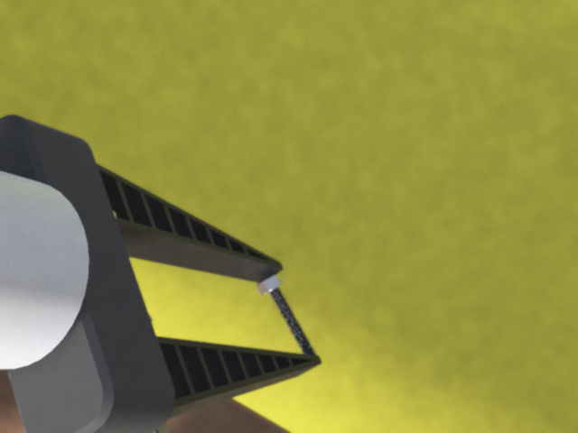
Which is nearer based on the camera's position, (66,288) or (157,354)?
(66,288)

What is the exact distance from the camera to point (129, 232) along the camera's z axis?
308 mm

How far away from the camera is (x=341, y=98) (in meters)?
1.661

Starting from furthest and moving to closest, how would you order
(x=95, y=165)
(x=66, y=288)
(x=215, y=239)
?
(x=215, y=239), (x=95, y=165), (x=66, y=288)

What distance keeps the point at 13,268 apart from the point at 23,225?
1.1cm

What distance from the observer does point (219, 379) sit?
1.018ft

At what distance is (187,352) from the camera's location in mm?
303

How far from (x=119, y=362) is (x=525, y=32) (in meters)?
1.526

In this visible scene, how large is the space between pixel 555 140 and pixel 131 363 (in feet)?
4.837

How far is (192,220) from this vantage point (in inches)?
13.64

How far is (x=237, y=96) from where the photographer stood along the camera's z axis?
5.474ft

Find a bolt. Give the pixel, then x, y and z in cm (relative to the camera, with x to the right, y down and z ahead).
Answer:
(273, 288), at (-0.6, 2.8, 38.6)

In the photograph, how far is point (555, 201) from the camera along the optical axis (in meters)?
1.620

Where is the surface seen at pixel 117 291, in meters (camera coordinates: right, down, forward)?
(-0.046, 0.020, 0.266)

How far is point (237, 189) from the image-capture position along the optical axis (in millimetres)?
1643

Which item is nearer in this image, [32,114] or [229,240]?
[229,240]

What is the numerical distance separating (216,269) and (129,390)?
0.121m

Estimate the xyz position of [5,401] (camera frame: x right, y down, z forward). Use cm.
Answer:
(-21.6, 14.2, 75.2)
